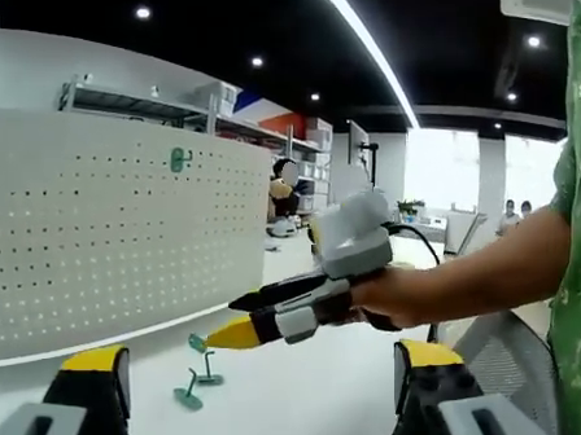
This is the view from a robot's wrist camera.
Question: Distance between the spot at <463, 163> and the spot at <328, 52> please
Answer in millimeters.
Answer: Straight line: 3547 millimeters.

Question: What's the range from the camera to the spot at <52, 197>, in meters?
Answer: The spot at <52, 197> sits about 0.27 meters away.

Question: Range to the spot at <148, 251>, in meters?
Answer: About 0.42 meters from the camera.

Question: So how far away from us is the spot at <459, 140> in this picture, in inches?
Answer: The camera is 187 inches from the spot at <459, 140>.

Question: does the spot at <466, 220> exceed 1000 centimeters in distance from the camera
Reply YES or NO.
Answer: NO

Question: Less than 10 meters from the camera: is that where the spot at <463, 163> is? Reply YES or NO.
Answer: YES

